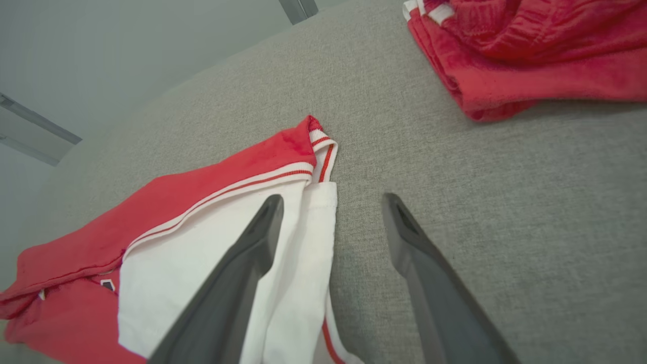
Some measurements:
In terms of distance from the camera, by what margin does the spot at pixel <479, 161> exceed the spot at pixel <558, 271> in m? Digits only.
0.029
depth of the spot at pixel <229, 135>
Report lengths in m. Digits only.
0.223
Which one is more in the foreground, the spot at pixel <147, 25> or the spot at pixel <134, 81>?
spot at pixel <147, 25>
